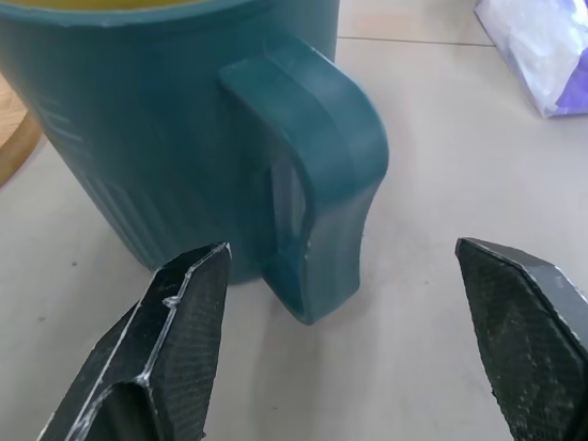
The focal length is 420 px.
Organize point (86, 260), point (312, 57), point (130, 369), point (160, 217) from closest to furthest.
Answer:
point (130, 369)
point (312, 57)
point (160, 217)
point (86, 260)

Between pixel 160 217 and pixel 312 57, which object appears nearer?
pixel 312 57

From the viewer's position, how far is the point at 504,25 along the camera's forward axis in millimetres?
214

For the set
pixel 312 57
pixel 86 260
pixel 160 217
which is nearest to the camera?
pixel 312 57

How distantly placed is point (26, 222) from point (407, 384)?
5.70 inches

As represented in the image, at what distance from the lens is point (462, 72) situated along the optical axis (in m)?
0.214

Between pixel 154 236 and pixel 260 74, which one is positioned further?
pixel 154 236

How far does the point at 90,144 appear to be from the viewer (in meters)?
0.090

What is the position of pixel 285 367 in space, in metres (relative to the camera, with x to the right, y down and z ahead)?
(-0.002, 0.042, 0.122)

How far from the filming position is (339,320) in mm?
130

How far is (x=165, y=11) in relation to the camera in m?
0.067

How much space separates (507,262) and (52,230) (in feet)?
0.489

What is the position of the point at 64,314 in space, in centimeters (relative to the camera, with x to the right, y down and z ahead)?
(-7.3, 3.0, 13.4)

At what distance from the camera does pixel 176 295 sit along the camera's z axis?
70 millimetres

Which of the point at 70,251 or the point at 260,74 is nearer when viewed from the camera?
the point at 260,74

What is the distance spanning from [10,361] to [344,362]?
9.8 cm

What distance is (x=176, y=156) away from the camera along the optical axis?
3.55 inches

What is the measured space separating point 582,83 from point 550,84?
0.040 ft

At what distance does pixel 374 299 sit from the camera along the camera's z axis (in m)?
0.133

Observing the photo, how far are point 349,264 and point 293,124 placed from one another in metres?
0.045

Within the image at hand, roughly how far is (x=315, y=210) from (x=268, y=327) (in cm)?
6.0

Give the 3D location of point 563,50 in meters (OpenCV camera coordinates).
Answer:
(0.117, -0.074, 0.177)

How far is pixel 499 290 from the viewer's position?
8.0 cm
